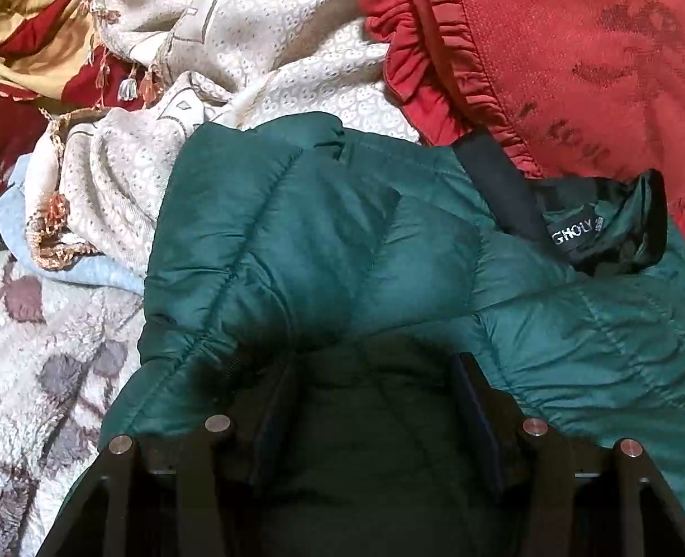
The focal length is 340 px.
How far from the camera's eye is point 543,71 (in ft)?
0.533

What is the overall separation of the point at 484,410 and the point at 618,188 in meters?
0.222

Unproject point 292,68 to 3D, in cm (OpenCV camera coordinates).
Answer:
(-4.0, -15.2, 21.6)

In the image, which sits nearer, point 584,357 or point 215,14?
point 584,357

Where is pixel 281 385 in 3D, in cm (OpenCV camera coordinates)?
(-1.8, 3.0, 9.4)

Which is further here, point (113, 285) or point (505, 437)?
point (113, 285)

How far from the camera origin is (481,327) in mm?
126

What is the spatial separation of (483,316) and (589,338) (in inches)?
1.91

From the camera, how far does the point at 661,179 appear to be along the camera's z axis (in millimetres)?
173

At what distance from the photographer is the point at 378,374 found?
11.4 centimetres

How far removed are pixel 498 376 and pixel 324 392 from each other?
65 millimetres

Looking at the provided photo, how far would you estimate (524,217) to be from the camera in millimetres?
185

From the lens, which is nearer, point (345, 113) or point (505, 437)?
point (505, 437)

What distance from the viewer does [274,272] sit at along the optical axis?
0.120 m

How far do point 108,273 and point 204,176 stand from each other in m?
0.071

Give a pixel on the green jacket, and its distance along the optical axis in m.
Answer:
(323, 260), 0.127 m

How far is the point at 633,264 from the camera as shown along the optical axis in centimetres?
17.6

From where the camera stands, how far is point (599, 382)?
0.105m
